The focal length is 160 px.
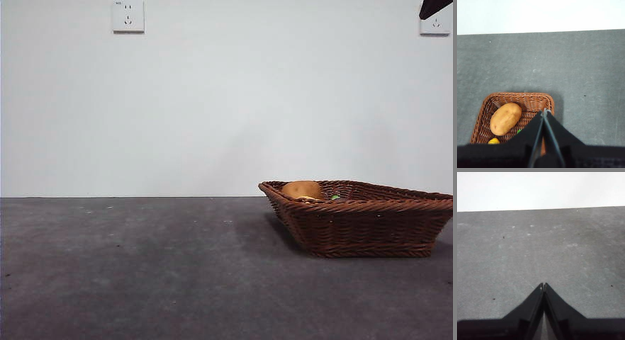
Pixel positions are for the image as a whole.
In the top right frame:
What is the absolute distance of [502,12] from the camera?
1.906 ft

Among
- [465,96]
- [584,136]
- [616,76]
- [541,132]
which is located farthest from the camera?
[465,96]

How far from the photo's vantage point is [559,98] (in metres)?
0.473

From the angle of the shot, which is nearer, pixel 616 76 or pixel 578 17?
pixel 616 76

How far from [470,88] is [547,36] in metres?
0.341

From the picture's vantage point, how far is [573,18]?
56.3 centimetres

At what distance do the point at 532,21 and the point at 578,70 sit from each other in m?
0.259

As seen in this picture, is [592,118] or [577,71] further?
[577,71]

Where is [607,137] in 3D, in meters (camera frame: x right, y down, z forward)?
(0.168, 0.136, 0.396)

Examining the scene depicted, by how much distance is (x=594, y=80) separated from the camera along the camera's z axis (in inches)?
19.19

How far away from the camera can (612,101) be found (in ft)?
1.451

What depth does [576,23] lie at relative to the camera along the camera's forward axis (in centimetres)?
58.0

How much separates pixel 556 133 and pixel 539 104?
34.2 centimetres

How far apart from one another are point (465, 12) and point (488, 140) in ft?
1.575

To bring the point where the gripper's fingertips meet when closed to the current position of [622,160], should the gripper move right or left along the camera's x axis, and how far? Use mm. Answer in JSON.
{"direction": "right", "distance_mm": 23}

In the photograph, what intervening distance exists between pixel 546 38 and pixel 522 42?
3.85 inches

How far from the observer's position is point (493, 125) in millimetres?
392

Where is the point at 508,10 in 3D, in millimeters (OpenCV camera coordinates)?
(-116, -263, 573)

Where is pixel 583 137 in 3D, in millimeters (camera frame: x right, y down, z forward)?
(109, 138, 406)

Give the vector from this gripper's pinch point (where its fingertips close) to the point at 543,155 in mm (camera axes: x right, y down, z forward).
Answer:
(-2, 15, -43)

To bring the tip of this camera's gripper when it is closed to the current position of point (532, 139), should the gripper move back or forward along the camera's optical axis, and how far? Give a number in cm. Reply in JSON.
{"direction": "back", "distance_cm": 5.1}

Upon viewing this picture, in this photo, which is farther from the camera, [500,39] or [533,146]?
[500,39]

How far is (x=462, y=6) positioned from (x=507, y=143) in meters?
0.651

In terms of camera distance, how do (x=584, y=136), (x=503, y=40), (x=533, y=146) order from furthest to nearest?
(x=503, y=40)
(x=584, y=136)
(x=533, y=146)

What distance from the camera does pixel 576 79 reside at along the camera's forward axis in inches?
19.67

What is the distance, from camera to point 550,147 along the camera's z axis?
0.095 metres

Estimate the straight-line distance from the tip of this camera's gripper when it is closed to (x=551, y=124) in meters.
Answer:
0.034
